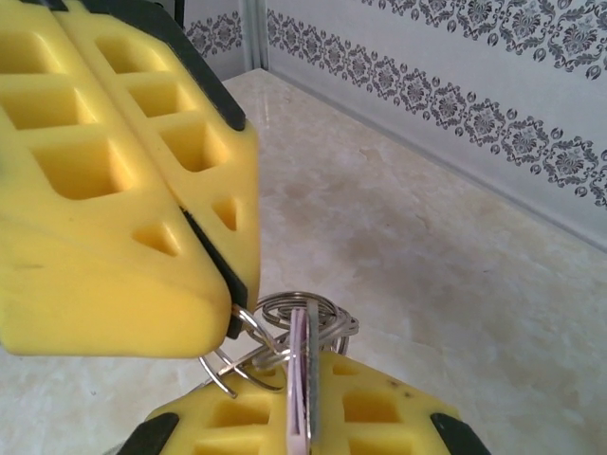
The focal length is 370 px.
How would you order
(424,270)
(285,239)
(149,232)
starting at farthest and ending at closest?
(285,239) → (424,270) → (149,232)

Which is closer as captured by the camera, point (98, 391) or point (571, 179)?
point (98, 391)

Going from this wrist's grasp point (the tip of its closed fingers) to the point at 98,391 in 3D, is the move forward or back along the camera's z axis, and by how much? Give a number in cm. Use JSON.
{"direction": "forward", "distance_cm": 25.0}

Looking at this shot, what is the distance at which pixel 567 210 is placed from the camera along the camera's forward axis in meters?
0.496

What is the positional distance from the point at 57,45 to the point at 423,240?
0.452m

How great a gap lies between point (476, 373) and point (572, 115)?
0.326 metres

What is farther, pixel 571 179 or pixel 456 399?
pixel 571 179

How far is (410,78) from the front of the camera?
1.905ft

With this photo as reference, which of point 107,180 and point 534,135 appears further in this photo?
point 534,135

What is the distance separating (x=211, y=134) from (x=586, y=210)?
0.559m

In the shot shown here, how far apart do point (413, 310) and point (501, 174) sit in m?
0.277

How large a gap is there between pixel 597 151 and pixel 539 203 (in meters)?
0.100

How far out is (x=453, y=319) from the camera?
0.395 meters

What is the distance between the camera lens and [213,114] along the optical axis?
7.5cm

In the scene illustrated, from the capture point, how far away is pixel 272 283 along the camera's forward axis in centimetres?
42.6

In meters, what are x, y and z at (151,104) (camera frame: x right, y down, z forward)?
(-0.029, -0.025, 0.072)

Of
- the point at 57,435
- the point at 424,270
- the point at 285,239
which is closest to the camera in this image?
the point at 57,435

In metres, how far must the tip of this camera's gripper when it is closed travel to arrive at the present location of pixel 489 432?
0.313

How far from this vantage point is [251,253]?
2.43 inches

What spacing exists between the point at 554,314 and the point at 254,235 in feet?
1.465

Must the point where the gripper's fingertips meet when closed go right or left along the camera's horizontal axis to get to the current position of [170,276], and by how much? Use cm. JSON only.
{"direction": "left", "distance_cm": 1.9}

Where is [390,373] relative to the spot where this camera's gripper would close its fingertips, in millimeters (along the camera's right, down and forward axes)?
(83, 101, 264)

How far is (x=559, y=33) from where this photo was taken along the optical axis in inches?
16.21

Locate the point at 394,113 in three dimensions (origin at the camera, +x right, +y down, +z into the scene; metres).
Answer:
(0.154, -0.202, 0.636)

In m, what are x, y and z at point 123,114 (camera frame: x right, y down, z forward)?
(-0.031, -0.020, 0.064)

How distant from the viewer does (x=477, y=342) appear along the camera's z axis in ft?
1.240

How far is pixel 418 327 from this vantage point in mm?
390
